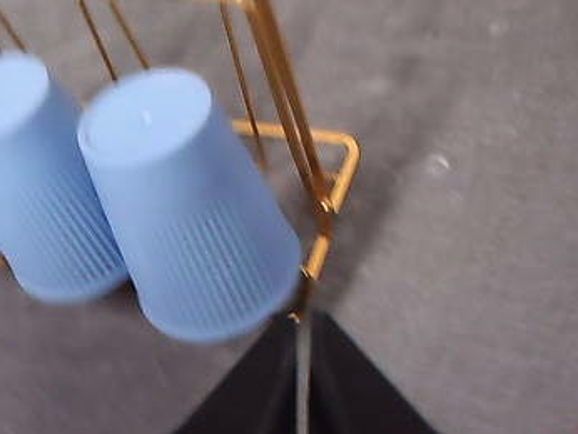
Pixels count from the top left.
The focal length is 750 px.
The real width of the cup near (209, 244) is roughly 0.06 metres.
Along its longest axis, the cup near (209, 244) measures 0.12 metres.
